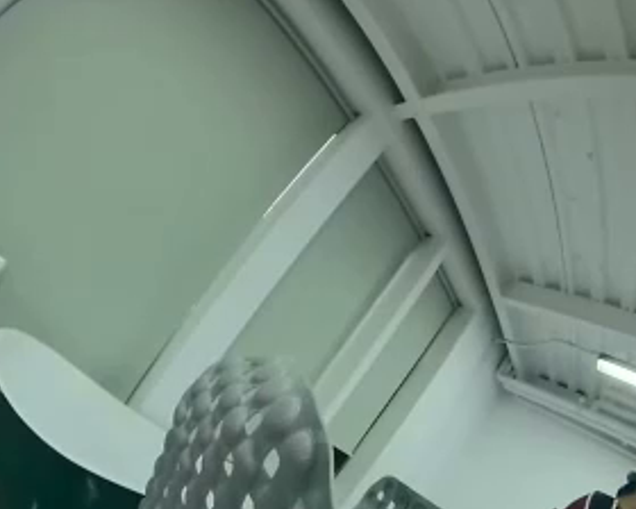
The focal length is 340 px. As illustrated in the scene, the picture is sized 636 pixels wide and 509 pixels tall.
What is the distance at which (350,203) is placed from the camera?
2169 millimetres

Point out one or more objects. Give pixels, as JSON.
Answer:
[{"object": "mat", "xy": [241, 471]}]

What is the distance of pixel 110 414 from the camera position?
3.880 feet

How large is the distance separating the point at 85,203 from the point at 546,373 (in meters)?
4.367

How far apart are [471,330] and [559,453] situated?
1.702m

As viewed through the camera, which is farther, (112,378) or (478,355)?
(478,355)

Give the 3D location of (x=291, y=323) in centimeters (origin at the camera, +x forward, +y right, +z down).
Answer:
(198.5, -15.4, 39.9)

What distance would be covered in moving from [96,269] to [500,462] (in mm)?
3894

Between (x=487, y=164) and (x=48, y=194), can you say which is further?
(x=487, y=164)

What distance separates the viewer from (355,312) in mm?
2279

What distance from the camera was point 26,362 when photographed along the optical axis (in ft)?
3.120

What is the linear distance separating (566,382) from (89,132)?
4512 millimetres

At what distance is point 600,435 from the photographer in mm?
2570

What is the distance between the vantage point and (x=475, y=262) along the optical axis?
2.751m

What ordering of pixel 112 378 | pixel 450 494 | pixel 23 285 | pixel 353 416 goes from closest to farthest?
pixel 23 285 → pixel 112 378 → pixel 353 416 → pixel 450 494

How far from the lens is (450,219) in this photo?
97.41 inches

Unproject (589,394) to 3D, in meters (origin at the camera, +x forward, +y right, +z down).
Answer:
(2.935, 2.963, 1.275)

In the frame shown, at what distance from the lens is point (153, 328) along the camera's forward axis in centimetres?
152.1
